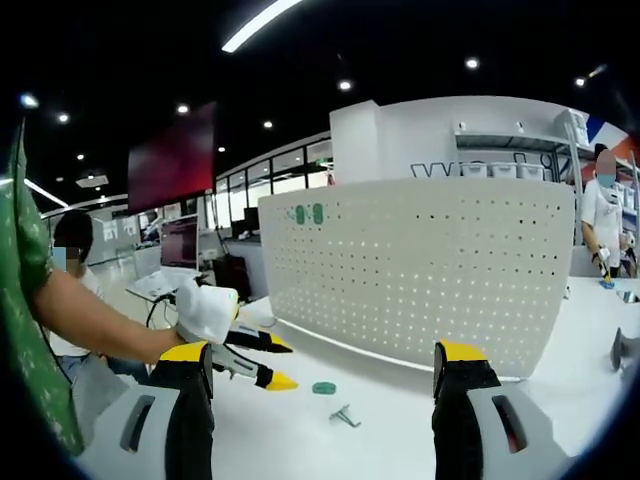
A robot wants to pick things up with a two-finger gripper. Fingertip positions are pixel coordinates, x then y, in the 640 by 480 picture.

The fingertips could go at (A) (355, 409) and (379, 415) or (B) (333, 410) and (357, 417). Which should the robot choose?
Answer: B

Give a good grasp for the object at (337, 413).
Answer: [[342, 404], [342, 425]]

